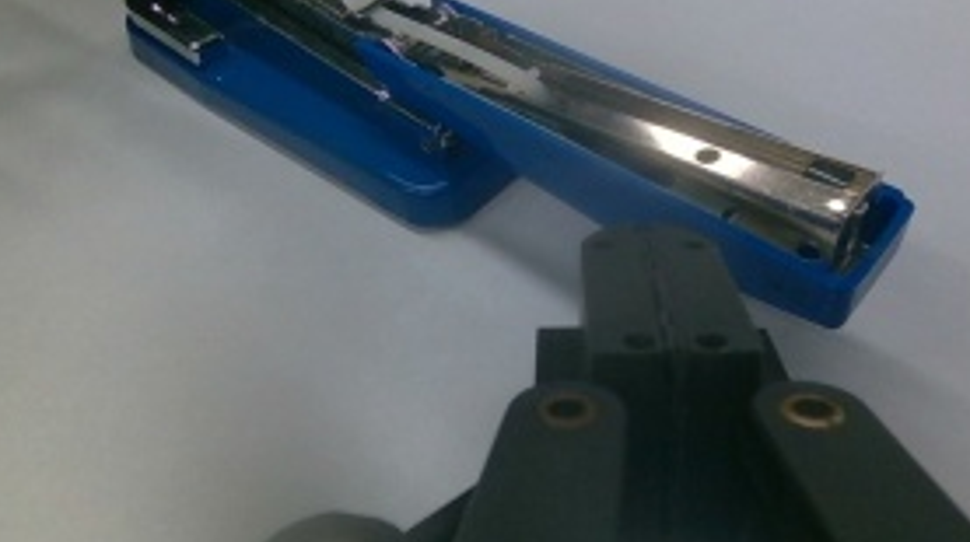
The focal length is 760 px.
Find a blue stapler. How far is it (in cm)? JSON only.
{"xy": [421, 99], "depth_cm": 16.1}
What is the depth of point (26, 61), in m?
0.220
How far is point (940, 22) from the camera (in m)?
0.212
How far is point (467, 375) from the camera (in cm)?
14.4
